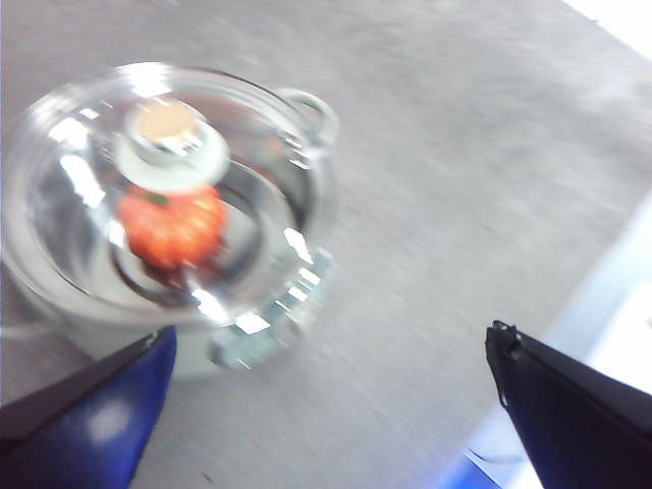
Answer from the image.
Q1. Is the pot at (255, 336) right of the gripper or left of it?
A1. left

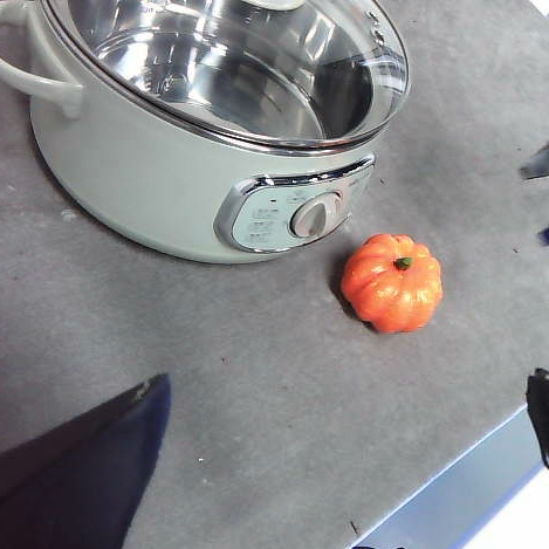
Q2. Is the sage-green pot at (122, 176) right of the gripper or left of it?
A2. left

